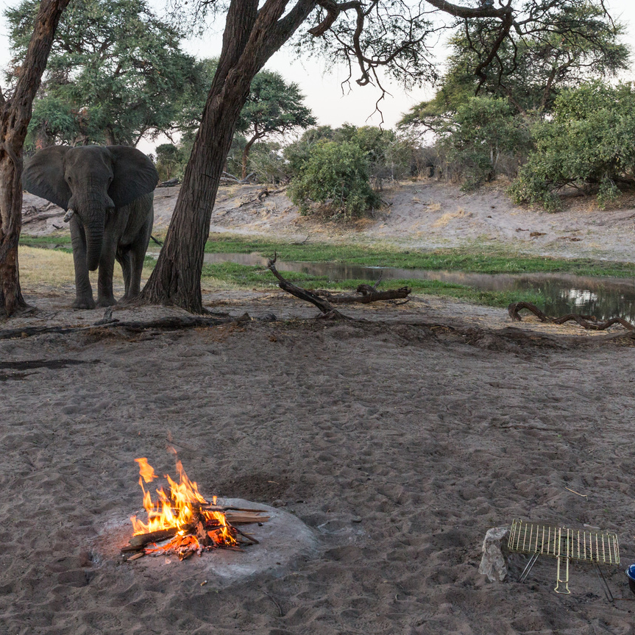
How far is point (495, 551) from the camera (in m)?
3.479
